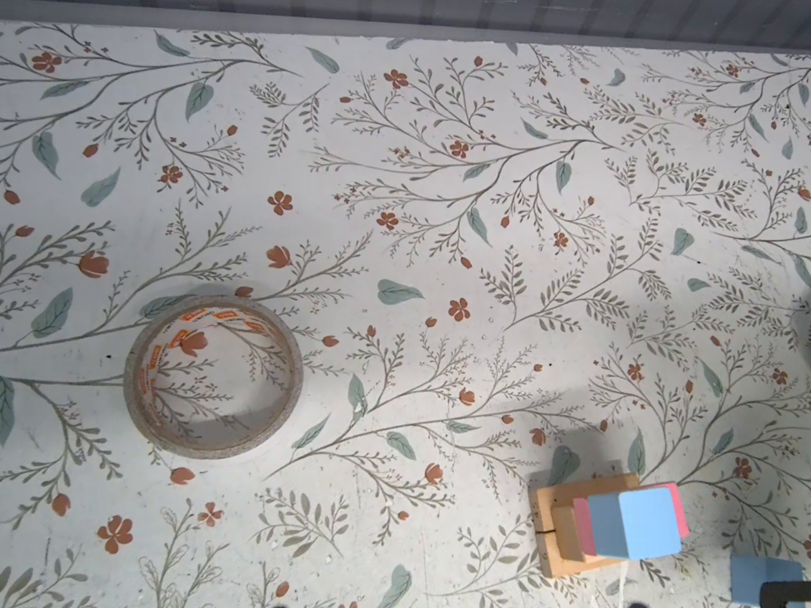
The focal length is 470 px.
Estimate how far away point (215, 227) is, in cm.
30.9
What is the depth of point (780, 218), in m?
0.45
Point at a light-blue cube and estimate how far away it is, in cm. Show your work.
Pixel: (637, 531)
Opposite edges: (593, 530), (677, 520)
Apparent span = √((677 - 593)² + (530 - 520)²) = 85 px
Physical span ≈ 4.1 cm
Distance = focal length × physical span / apparent span = 470 × 4.1 / 85 = 22.7 cm
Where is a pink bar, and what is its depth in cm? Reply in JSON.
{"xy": [582, 502], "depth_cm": 25.7}
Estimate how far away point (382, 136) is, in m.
0.36
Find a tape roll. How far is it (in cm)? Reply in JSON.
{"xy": [214, 365], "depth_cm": 28.3}
